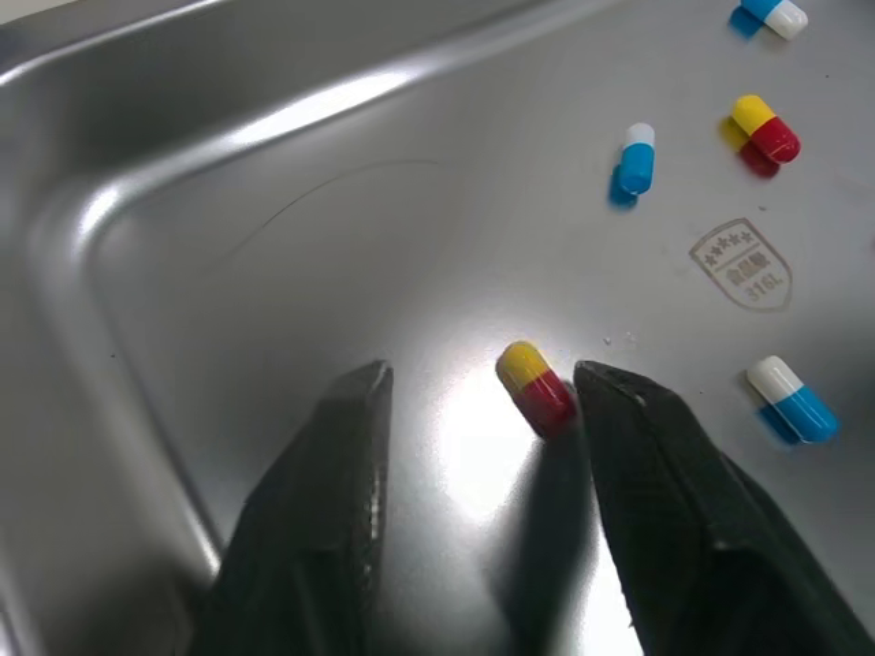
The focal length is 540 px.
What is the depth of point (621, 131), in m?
0.132
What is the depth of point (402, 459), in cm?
9.8
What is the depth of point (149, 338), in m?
0.099
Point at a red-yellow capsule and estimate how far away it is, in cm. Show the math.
Pixel: (533, 390)
Edges: (507, 347), (564, 428)
Size in pixels = sqrt((564 - 507)^2 + (428 - 347)^2) = 99 px
Real size ≈ 1.9 cm
Depth = focal length * real size / size in pixels = 540 * 1.9 / 99 = 10.4 cm
